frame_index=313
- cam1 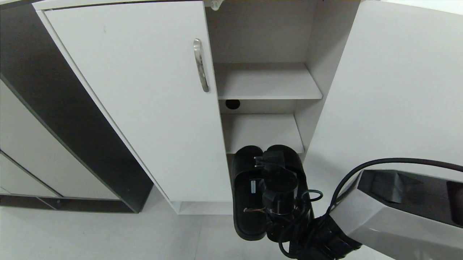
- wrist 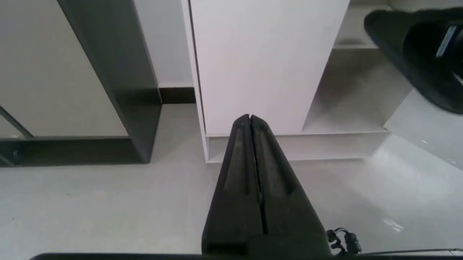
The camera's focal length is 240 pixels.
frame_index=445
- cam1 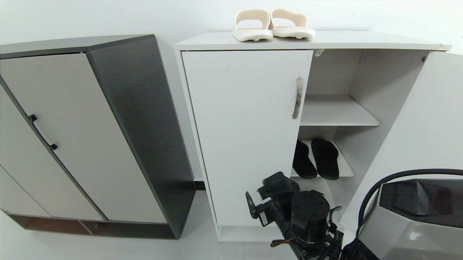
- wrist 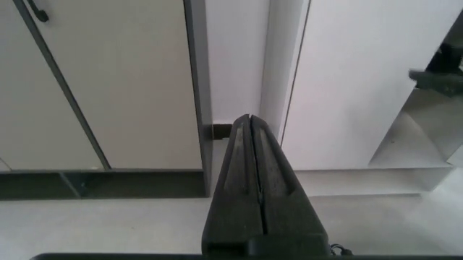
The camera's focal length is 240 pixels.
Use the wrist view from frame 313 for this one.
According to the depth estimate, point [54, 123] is four hundred twenty-seven millimetres from the camera.
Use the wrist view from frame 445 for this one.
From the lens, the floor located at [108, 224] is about five hundred four millimetres away.
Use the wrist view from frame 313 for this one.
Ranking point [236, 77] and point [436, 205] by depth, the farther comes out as point [436, 205].
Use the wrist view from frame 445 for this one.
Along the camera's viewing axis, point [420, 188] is five hundred fifty-five millimetres out.
